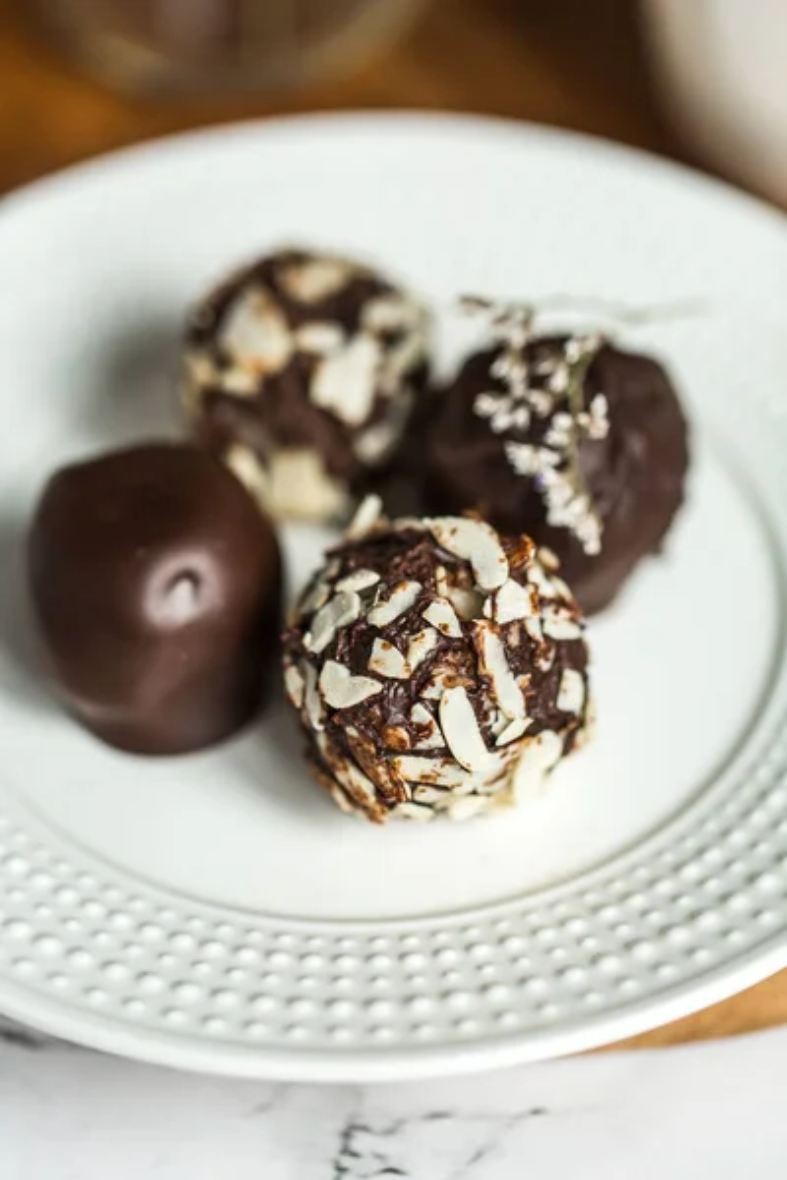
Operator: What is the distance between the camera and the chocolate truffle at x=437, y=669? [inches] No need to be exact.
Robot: 11 in
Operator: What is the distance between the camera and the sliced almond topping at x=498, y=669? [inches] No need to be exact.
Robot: 11 in
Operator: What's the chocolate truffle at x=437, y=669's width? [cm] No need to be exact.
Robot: 3 cm
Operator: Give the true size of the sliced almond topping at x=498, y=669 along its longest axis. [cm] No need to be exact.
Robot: 1 cm
